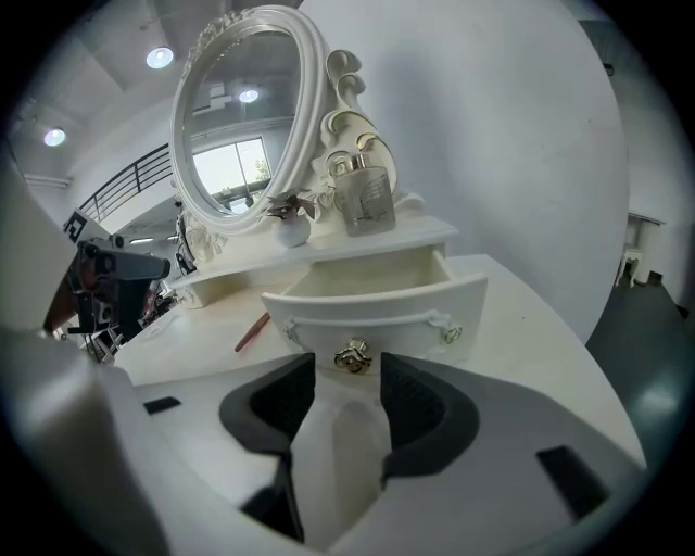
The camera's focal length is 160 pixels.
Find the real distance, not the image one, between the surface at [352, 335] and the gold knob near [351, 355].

1.3 centimetres

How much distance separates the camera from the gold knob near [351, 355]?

9.8 centimetres

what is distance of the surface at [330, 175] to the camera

23.3 centimetres

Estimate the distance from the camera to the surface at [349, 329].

10.2 centimetres

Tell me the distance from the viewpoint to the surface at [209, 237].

39.4 centimetres

